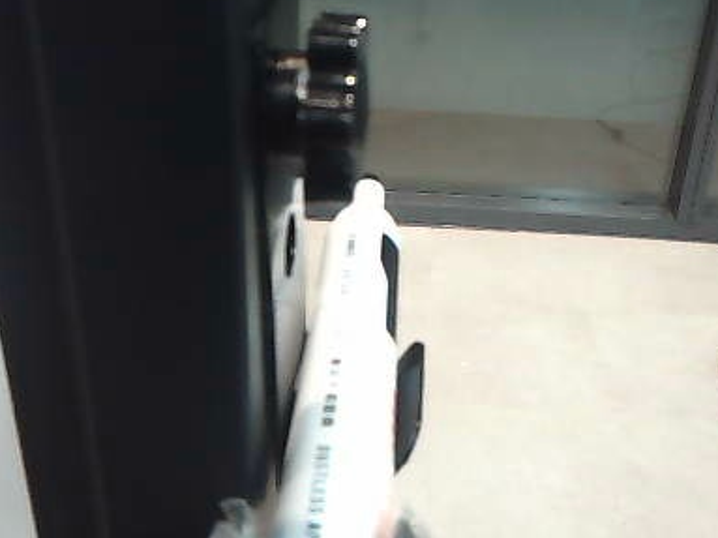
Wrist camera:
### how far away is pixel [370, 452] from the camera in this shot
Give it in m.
0.11 metres

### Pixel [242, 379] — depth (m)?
0.10 metres

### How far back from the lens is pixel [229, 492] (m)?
0.11 metres

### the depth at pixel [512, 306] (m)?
1.66 metres

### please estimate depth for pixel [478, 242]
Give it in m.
1.87 metres

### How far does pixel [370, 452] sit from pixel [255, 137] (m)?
0.04 metres

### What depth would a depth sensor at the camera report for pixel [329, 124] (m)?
0.09 metres

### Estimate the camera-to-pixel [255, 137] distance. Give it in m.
0.09 metres

